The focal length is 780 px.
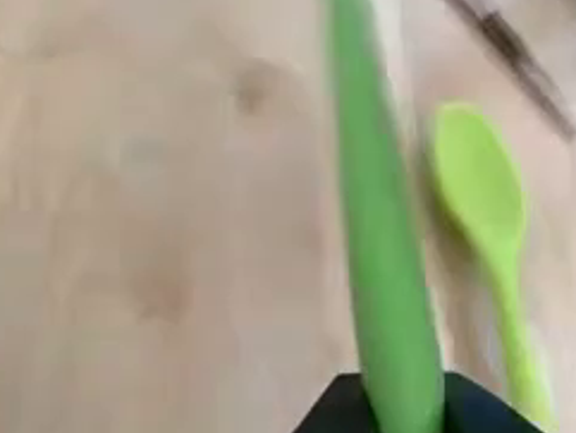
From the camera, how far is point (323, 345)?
0.725 feet

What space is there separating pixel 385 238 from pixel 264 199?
0.144 m

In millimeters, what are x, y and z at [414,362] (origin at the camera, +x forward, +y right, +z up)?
(88, 15, -17)

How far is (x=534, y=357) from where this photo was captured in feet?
0.879

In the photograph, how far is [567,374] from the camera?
273mm

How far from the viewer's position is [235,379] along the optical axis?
20.0 cm

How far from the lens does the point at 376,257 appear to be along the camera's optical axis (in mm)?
94

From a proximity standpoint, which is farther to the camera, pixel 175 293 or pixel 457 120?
pixel 457 120

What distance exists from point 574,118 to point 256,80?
0.596 feet

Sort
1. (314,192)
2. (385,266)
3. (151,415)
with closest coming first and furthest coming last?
1. (385,266)
2. (151,415)
3. (314,192)

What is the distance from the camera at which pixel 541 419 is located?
23.6cm

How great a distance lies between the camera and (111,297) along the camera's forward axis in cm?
19.4

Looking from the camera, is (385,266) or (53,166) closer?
(385,266)

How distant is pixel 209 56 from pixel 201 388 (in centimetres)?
11.3

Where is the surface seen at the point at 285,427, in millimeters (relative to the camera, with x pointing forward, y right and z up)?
(201, -1, -56)

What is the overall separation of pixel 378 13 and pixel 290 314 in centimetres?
15.2

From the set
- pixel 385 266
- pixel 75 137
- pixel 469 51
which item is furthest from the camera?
pixel 469 51

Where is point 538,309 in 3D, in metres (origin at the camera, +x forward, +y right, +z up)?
(0.282, 0.093, -0.035)

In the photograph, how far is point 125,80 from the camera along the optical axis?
23.1 centimetres

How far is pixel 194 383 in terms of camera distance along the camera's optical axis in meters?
0.194

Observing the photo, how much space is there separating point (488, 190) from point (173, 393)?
146 mm

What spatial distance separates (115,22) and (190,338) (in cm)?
10.2

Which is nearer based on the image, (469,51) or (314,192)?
(314,192)
